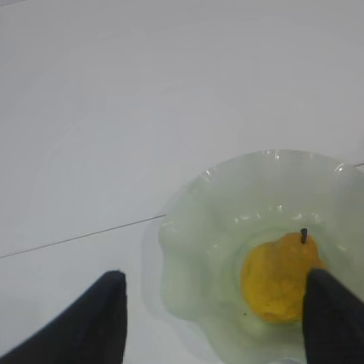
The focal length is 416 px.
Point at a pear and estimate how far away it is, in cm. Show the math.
Location: (275, 279)
Edge pixels: (244, 297), (324, 265)
Span in pixels = sqrt((324 - 244)**2 + (297 - 265)**2) = 86 px
Real span ~ 7.1 cm
Distance = focal length * real span / span in pixels = 416 * 7.1 / 86 = 34.3 cm
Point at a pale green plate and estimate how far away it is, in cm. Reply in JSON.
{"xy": [189, 221], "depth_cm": 40.5}
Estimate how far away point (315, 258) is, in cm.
32.1
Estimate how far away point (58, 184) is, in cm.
51.9
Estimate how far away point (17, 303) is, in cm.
42.4
